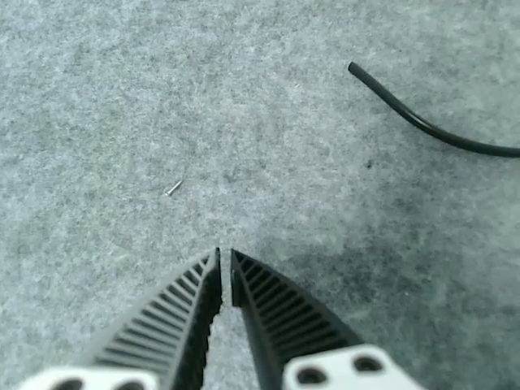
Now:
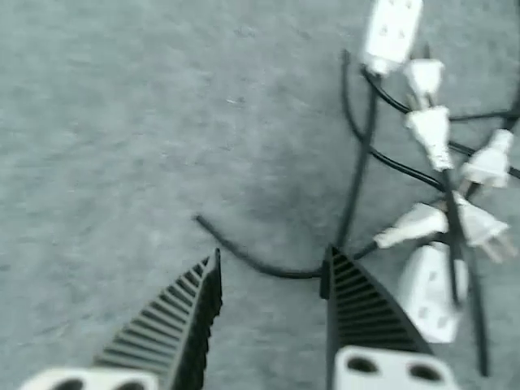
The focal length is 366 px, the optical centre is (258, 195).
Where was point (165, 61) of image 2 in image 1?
out of view
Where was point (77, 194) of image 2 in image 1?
[201, 41]
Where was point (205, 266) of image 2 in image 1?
on the gripper
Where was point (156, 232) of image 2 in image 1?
[295, 86]
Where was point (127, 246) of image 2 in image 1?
[257, 101]
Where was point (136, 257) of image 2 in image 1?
[267, 114]
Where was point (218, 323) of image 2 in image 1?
[378, 206]
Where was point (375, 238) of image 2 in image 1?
out of view
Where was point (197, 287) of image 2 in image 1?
on the gripper
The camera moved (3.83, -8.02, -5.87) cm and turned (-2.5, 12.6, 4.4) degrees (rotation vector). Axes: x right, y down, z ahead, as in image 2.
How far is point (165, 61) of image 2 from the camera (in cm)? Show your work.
In image 1: out of view, so can't triangulate
Depth ≈ 25.1 cm
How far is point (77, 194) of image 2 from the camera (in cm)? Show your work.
In image 1: (201, 41)
Lens distortion: small
Without the rotation = (201, 41) rotated by (2.5, -12.6, -4.4) degrees = (98, 19)
Shift in y = 19 − 194 = -175 px
Pixels from centre = 19 − 195 = -176 px
Depth = (focal length × move down − pixels from centre × move ahead) ÷ shift = (366 × (-8.02) − (-176) × (-5.87)) ÷ (-175) = (-2935.32 − 1033.12) ÷ (-175) = -3968.44 ÷ (-175) = 22.7 cm
